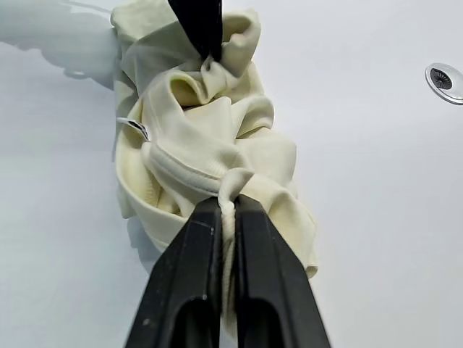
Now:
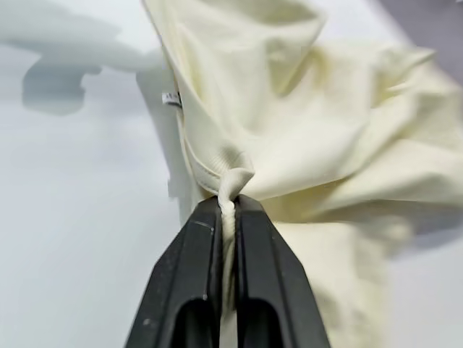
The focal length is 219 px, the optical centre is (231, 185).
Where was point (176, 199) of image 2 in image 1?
hidden
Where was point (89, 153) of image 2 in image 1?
hidden
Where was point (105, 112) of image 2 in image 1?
hidden
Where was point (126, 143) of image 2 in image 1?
hidden
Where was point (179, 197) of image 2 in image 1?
hidden
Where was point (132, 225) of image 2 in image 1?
hidden
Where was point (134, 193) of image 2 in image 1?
hidden
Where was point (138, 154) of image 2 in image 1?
hidden
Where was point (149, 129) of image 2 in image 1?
hidden
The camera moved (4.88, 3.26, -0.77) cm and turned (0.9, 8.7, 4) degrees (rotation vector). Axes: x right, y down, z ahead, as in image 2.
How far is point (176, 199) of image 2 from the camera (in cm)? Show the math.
Same point in image 1: hidden, so can't triangulate
Depth ≈ 16.4 cm
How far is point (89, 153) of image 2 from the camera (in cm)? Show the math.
Same point in image 1: hidden, so can't triangulate
Depth ≈ 16.2 cm
